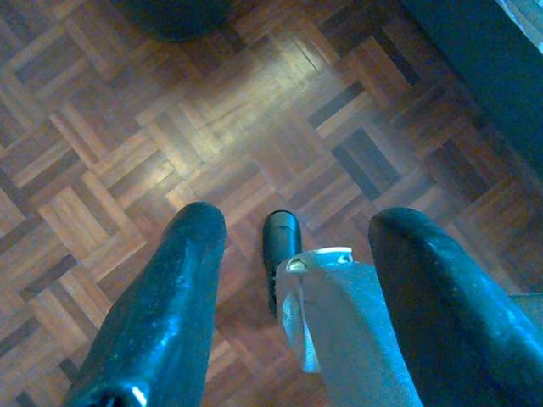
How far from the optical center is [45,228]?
0.668 meters

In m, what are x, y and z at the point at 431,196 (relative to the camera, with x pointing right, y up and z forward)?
(0.316, 0.009, 0.668)

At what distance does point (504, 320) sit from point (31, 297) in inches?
31.53

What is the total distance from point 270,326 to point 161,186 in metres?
0.339

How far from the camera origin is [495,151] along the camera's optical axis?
0.666m

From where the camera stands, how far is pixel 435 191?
2.192 ft

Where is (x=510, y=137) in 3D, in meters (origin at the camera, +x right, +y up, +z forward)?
(0.474, 0.124, 0.667)

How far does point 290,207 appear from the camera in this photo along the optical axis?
0.667m

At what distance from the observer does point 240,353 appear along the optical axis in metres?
0.656

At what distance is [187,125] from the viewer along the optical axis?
66.8 centimetres

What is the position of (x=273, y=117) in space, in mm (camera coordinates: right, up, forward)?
(7, 162, 670)

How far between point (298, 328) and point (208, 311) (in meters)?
0.252

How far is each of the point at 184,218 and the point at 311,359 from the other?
9.92 inches

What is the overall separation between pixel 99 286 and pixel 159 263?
682mm

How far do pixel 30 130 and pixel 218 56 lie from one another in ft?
1.298

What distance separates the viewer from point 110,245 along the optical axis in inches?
26.09

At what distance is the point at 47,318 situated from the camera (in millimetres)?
658

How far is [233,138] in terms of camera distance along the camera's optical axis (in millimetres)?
669
